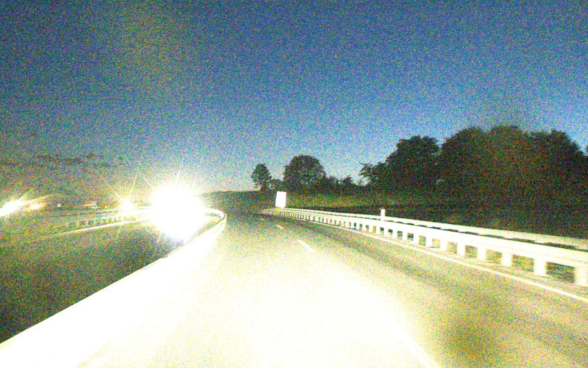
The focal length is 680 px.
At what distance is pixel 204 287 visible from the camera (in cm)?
1211

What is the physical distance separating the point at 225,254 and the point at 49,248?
6194 mm

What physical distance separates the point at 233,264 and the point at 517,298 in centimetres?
751

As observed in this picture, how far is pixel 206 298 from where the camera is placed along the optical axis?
34.9 feet

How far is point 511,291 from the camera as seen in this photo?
1227 centimetres

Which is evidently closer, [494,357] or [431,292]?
[494,357]

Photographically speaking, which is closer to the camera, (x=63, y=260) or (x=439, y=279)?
(x=439, y=279)

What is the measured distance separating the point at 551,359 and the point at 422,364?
4.54ft

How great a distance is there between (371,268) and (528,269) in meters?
3.87

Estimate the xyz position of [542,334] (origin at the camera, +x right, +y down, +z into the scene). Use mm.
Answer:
(3014, 1734, 8182)

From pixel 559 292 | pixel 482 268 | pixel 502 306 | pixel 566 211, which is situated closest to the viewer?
pixel 502 306

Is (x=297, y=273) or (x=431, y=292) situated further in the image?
(x=297, y=273)

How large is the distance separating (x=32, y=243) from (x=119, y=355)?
1867 centimetres

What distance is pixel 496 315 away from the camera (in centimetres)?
972

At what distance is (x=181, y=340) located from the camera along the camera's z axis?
295 inches

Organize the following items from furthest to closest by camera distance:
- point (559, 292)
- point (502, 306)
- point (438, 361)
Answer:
1. point (559, 292)
2. point (502, 306)
3. point (438, 361)

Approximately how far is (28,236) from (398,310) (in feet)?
64.4

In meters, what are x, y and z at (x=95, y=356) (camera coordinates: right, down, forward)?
(-1.94, 1.60, 6.61)

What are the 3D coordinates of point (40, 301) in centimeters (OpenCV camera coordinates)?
(-385, 170, 1027)

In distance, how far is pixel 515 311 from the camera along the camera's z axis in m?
9.90

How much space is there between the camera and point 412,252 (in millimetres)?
21748

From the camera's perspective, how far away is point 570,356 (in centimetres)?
697

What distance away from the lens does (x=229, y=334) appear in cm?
784
